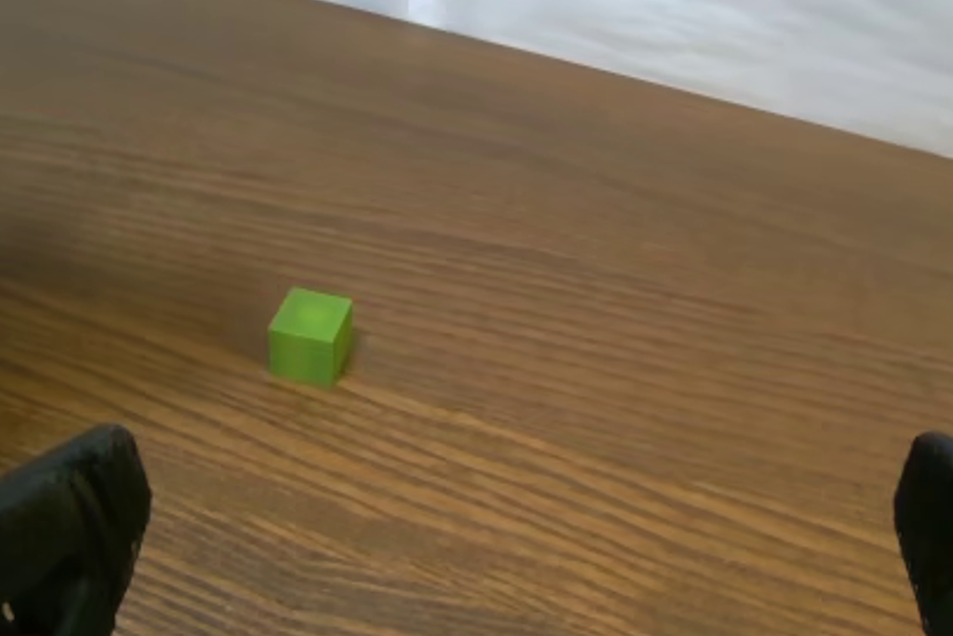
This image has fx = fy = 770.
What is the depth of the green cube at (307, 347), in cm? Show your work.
Actual size ≈ 3.8 cm
Edges: (301, 383), (319, 291)
Apparent size = √((319 − 301)² + (383 − 291)²) = 94 px
Distance = focal length × actual size ÷ apparent size = 770 × 3.8 ÷ 94 = 31.1 cm
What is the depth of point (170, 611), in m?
0.23
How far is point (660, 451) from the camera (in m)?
0.31
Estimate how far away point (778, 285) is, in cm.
42.3
